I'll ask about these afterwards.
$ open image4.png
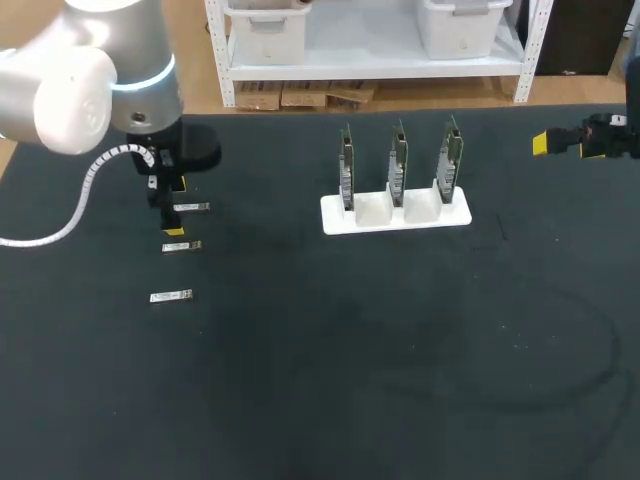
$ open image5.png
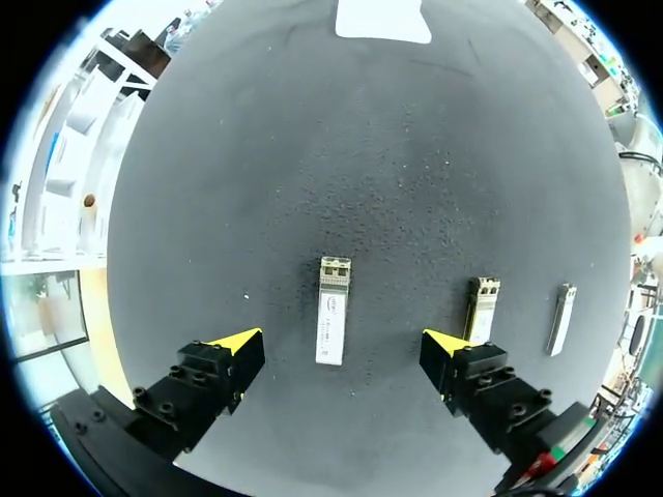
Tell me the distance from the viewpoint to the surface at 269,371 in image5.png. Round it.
Approximately 0.11 meters.
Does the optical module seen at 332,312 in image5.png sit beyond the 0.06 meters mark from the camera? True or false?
True.
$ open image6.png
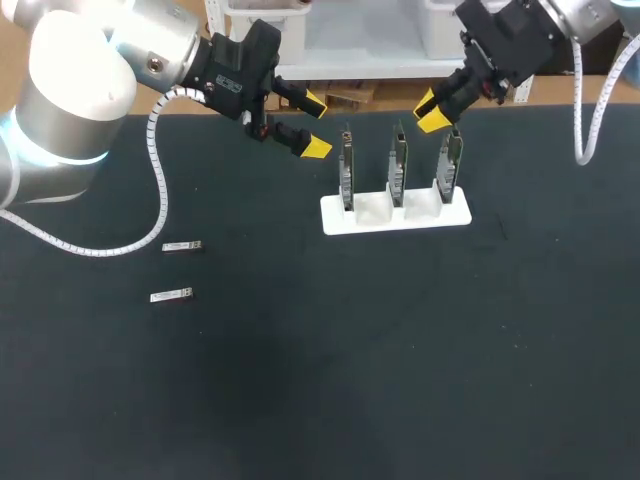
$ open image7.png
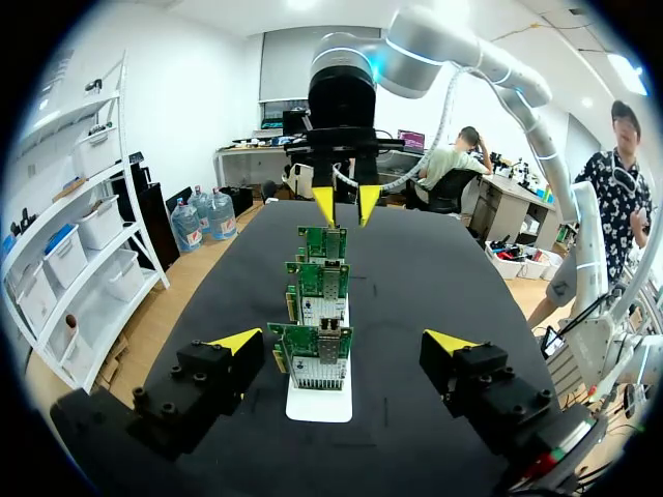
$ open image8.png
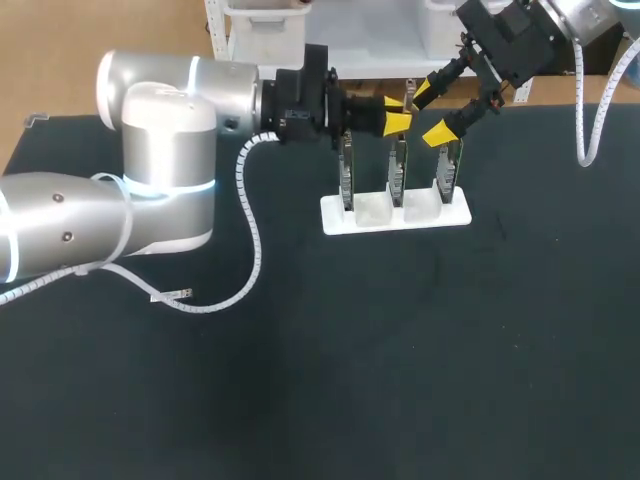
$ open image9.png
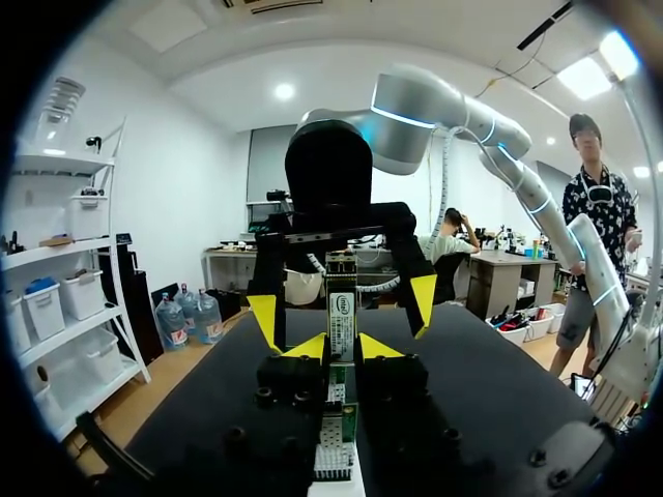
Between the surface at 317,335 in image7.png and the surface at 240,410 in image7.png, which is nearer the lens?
The surface at 317,335 in image7.png is closer.
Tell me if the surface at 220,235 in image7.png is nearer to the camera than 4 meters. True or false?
True.
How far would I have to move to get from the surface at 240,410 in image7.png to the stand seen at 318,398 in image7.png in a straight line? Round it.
roughly 0.10 meters
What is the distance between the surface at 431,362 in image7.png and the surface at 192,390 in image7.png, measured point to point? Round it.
Around 0.10 meters, point to point.
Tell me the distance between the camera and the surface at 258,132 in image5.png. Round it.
Roughly 0.12 meters from the viewpoint.
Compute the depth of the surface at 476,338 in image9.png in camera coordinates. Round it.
It's roughly 0.42 meters from the lens.
